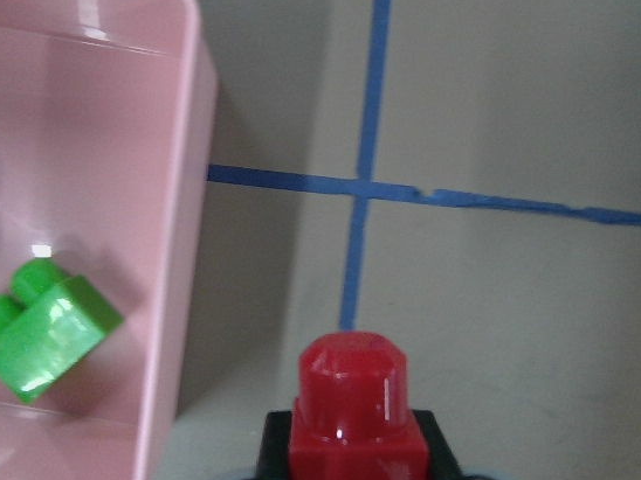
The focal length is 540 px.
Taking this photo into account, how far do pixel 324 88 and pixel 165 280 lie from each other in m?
0.155

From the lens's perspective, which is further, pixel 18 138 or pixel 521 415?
pixel 521 415

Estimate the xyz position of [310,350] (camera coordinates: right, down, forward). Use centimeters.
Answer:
(-0.3, 2.8, 13.8)

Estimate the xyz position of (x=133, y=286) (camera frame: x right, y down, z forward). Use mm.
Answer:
(-110, 28, 319)

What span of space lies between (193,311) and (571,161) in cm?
23.8

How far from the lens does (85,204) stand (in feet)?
1.027

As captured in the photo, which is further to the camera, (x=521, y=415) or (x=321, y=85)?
(x=521, y=415)

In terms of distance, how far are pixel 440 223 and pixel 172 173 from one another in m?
0.169

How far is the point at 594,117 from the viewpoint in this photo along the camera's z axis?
1.039 ft

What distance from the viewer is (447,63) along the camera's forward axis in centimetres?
31.2

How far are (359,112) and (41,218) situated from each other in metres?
0.194

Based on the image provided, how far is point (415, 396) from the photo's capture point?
33.1cm

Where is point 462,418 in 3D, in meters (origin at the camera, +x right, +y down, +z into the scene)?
(0.087, 0.110, 0.333)

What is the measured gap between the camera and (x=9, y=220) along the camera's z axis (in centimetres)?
31.3

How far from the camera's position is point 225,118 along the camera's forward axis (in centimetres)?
31.2

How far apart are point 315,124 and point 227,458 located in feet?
0.689

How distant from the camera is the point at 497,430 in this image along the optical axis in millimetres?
335

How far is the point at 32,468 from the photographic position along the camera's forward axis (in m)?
0.272

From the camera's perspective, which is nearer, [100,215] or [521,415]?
[100,215]

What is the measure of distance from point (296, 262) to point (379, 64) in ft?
0.403

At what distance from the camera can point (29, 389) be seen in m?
0.289
